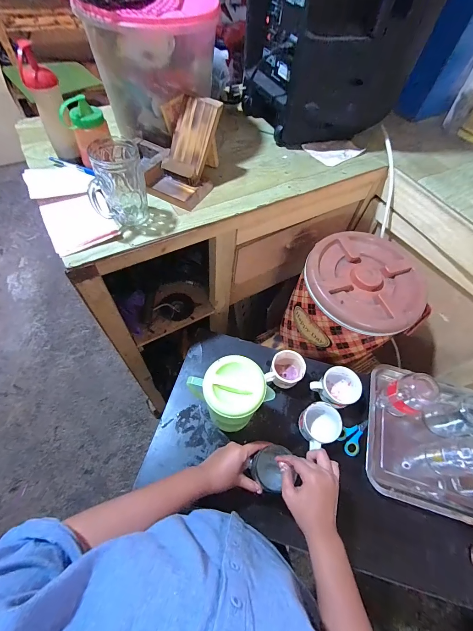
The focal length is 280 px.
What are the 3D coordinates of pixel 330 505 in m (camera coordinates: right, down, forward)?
(0.142, 0.286, 0.421)

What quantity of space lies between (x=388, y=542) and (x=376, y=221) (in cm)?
77.7

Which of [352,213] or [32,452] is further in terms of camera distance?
[32,452]

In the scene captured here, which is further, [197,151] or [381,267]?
[381,267]

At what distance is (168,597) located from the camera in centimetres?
21.7

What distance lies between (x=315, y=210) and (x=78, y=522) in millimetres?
742

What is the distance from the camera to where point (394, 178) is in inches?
27.87

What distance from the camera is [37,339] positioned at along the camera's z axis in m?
1.486

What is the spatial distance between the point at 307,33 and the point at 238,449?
81.6cm

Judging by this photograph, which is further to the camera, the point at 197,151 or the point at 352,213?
the point at 352,213

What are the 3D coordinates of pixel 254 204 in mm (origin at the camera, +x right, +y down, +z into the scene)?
(38, -233, 586)

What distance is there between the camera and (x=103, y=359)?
1.466 meters

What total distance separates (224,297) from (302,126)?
469 mm

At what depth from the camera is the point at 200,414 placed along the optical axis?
656 millimetres

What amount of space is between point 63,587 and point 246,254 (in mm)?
622

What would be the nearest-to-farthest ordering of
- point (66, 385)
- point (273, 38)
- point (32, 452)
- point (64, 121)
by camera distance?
1. point (64, 121)
2. point (273, 38)
3. point (32, 452)
4. point (66, 385)

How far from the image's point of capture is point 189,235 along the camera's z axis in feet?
1.822

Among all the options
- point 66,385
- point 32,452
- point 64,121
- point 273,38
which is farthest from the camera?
point 66,385

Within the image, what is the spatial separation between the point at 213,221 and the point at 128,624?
21.29 inches

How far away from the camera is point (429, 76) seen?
74.9 centimetres

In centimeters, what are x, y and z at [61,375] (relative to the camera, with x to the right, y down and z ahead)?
(-88.3, 30.4, 141.4)

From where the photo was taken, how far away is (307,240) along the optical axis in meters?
0.791

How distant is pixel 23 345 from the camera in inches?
56.95
